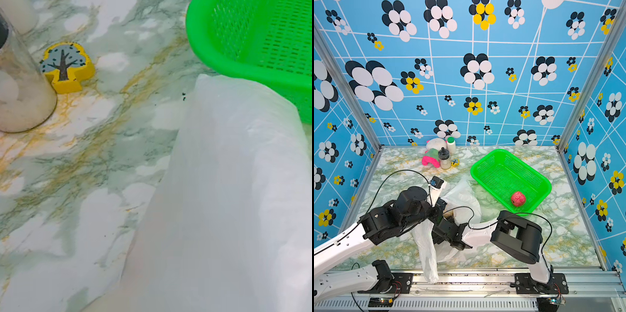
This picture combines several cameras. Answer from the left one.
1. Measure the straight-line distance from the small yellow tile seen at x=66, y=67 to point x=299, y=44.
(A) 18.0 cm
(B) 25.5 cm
(B)
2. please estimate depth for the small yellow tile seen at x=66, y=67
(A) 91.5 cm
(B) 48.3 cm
(B)
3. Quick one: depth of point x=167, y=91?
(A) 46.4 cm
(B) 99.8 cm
(A)
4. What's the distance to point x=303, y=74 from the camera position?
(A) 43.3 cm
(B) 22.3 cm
(A)
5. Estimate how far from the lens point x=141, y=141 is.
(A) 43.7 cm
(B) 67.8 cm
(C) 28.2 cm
(A)
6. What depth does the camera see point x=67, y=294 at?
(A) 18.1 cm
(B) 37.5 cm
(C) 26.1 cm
(B)
